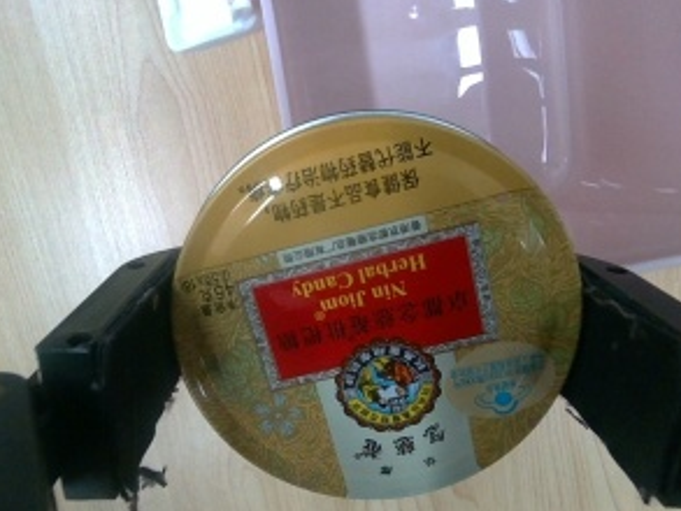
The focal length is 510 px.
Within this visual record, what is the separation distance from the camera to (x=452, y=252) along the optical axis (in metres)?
0.080

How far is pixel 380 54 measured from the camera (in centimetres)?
25.3

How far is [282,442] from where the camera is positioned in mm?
88

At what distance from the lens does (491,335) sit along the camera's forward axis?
3.31 inches

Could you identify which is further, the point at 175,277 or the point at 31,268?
the point at 31,268

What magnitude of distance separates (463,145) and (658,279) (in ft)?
0.904

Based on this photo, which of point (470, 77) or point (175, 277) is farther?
point (470, 77)

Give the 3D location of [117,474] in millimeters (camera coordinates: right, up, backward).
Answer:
(-31, -30, -68)

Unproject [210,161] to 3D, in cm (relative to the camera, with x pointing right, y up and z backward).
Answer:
(-6.7, 4.8, -25.5)

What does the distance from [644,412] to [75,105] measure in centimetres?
26.0

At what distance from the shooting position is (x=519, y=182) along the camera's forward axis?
0.079 metres

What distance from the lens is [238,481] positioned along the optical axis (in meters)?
0.290

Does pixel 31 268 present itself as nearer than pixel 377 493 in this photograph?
No

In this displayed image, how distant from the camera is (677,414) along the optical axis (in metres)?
0.069

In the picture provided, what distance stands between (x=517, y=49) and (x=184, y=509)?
312mm

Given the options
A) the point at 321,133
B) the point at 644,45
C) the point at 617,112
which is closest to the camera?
the point at 321,133

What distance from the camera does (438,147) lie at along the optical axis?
0.076 meters

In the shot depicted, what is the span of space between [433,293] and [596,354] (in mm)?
30

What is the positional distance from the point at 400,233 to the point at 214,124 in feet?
0.648

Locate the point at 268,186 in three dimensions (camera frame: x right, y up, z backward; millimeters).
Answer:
(-11, 10, -77)

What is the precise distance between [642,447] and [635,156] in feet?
0.660

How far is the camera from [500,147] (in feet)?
0.881

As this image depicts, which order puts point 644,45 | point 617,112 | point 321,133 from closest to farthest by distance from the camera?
point 321,133 < point 644,45 < point 617,112
